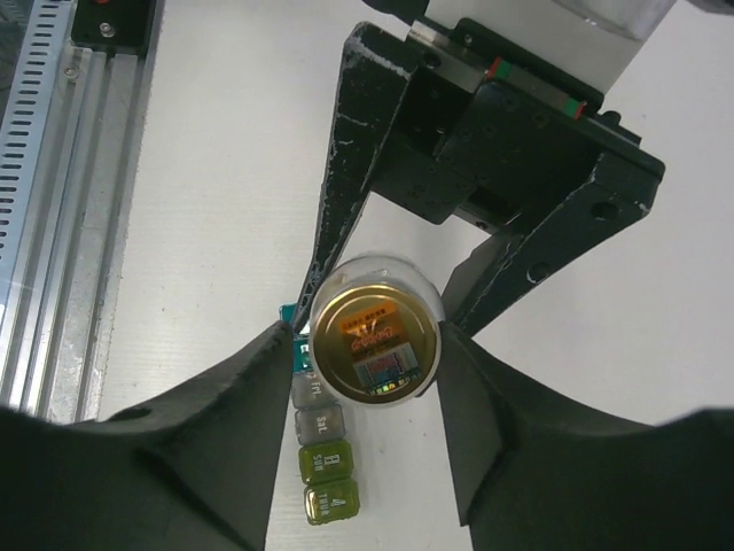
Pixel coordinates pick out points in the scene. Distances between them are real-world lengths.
the point at 392,308 to the point at 710,249 dist: 481 millimetres
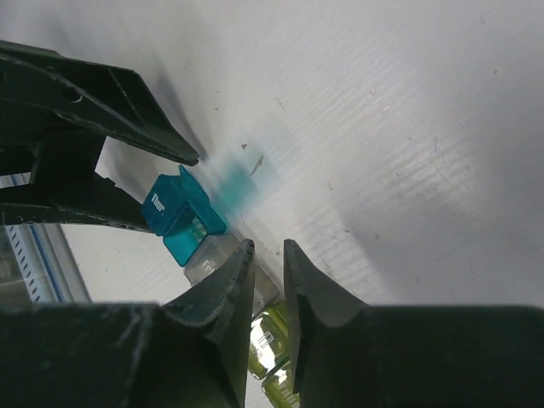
the point at 110,42 to the point at 143,17 dist: 44 millimetres
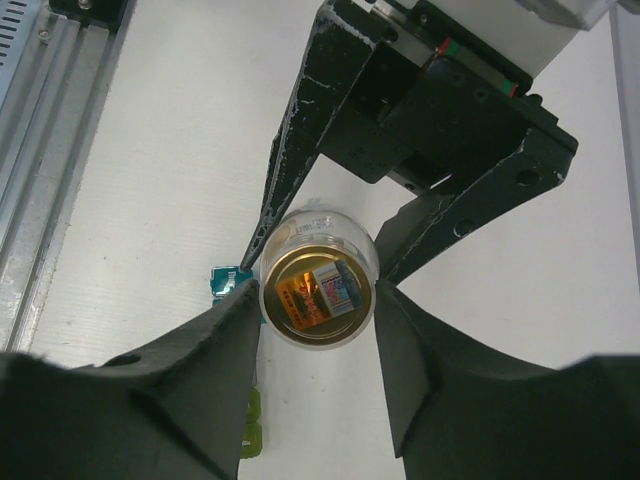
the point at 135,145 to the point at 311,236 dist: 343 millimetres
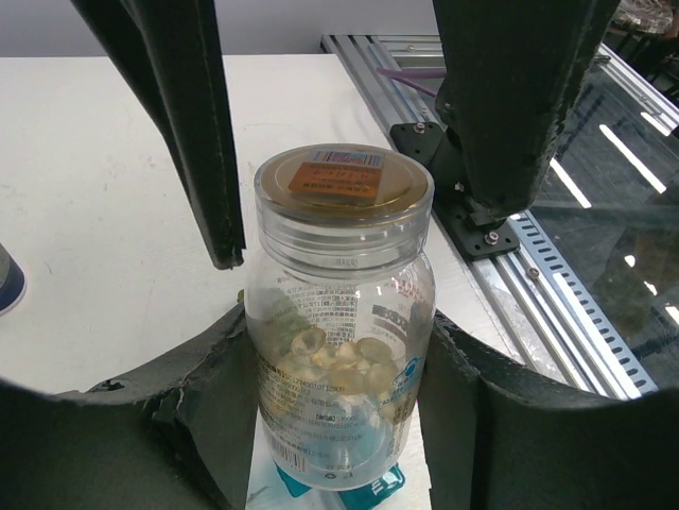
the point at 509,301 to the point at 2,150 dist: 487 millimetres
